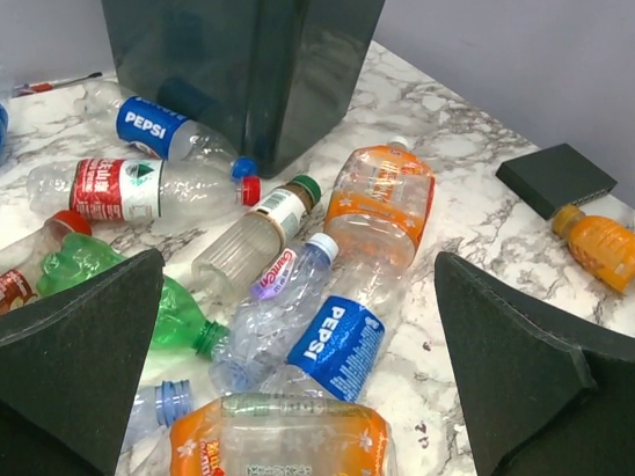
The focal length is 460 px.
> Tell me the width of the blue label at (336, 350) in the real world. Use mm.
62 mm
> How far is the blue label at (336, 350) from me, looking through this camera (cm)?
36.7 cm
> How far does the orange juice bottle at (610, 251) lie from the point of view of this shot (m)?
0.523 m
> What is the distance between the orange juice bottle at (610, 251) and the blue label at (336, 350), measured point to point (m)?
0.365 m
